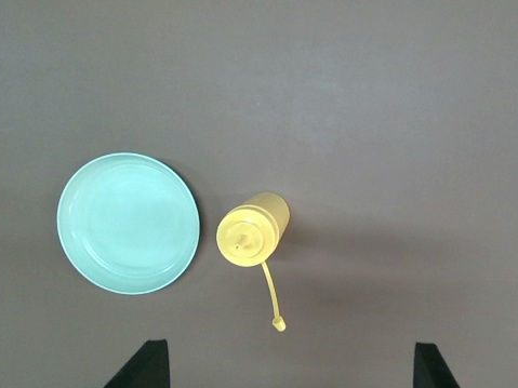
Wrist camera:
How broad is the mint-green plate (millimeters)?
199 mm
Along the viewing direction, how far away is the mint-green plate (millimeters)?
591 mm
